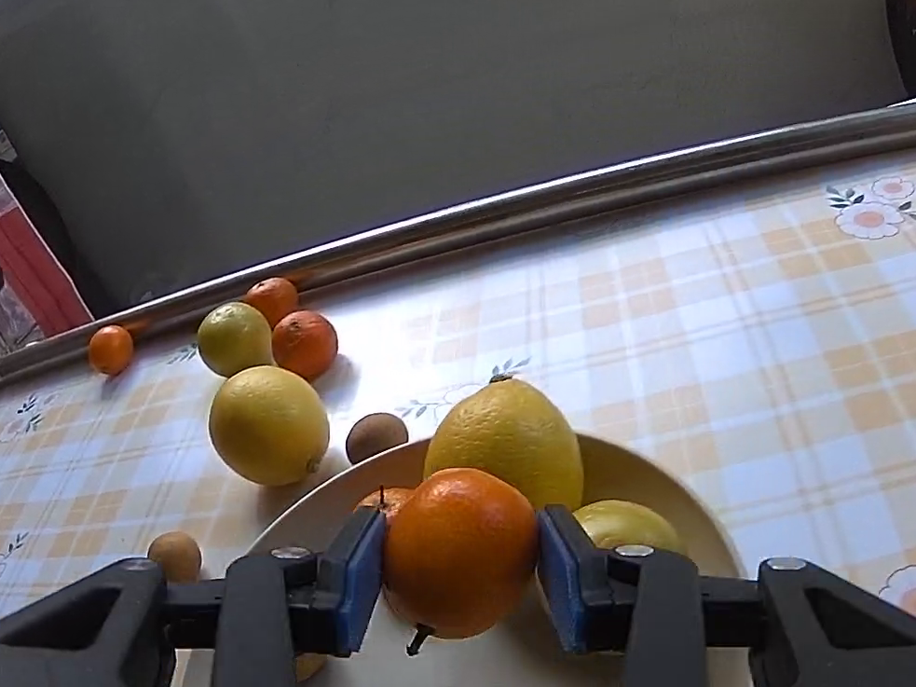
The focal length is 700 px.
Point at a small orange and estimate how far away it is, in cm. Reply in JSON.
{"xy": [303, 342], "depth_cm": 38.4}
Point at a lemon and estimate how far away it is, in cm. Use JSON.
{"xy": [266, 422], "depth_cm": 30.2}
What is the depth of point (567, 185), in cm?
42.1
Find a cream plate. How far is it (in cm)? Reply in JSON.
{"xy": [515, 666], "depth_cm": 21.3}
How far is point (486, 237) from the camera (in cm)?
44.1
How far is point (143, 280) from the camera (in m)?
1.71
